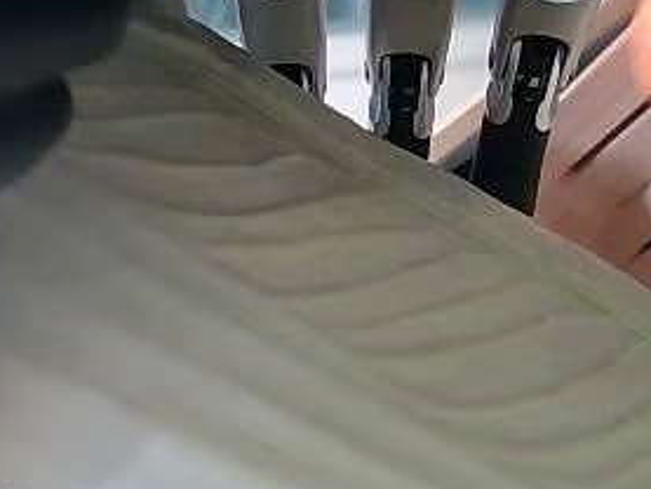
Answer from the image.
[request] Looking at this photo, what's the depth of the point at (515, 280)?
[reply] I'd estimate 11.6 cm.
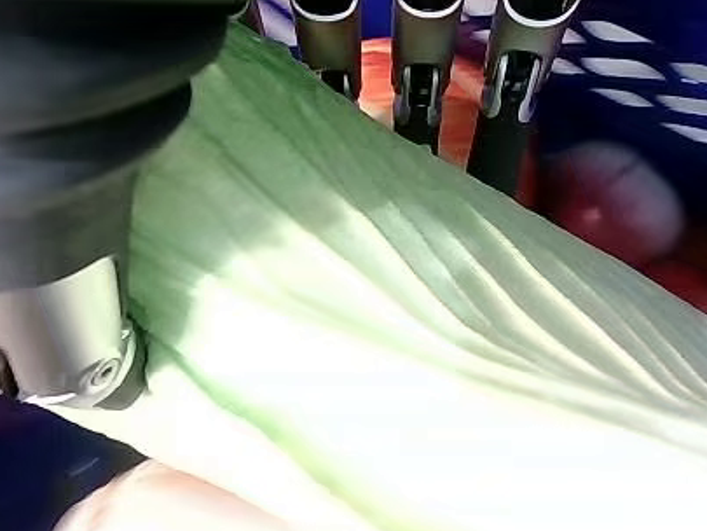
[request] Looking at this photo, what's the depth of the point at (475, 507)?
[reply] I'd estimate 11.1 cm.
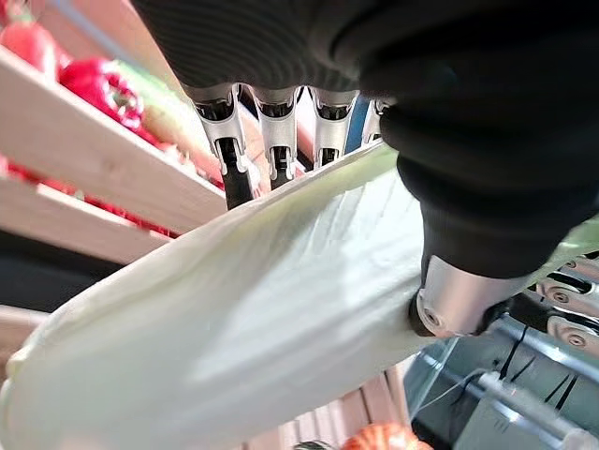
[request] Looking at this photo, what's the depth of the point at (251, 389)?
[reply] I'd estimate 10.2 cm.
